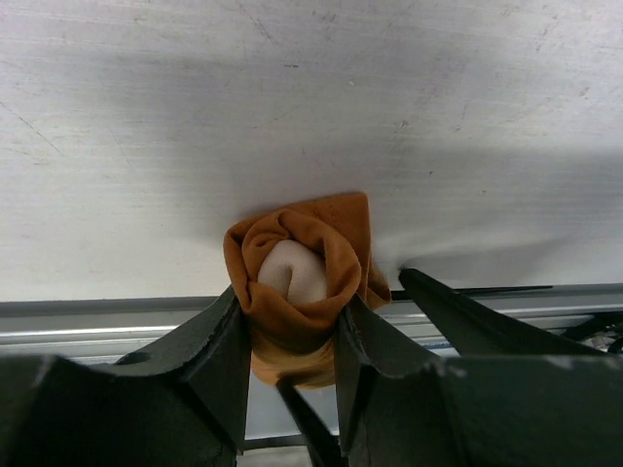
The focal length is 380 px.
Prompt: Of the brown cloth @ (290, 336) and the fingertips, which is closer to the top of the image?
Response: The fingertips

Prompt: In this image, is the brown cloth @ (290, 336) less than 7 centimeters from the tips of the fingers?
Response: Yes

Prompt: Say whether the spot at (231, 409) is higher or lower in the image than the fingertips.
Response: Lower

